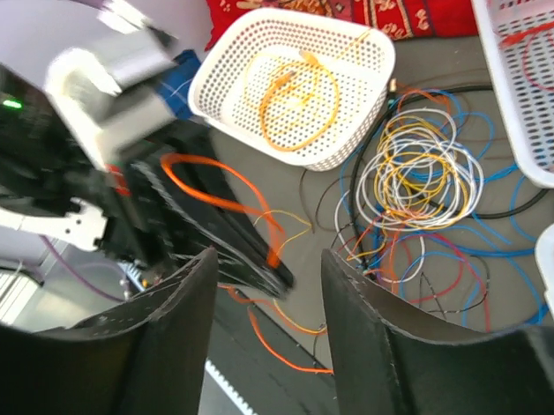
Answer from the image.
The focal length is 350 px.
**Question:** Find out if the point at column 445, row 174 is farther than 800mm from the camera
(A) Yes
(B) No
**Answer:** (B)

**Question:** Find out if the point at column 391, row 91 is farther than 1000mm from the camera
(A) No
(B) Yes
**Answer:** (A)

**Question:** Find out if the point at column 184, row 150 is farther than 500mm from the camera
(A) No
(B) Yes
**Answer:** (A)

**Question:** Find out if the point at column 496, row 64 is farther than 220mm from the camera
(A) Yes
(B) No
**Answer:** (A)

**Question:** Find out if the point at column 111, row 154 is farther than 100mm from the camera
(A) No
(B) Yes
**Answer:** (B)

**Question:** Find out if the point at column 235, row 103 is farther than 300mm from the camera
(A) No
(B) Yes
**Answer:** (B)

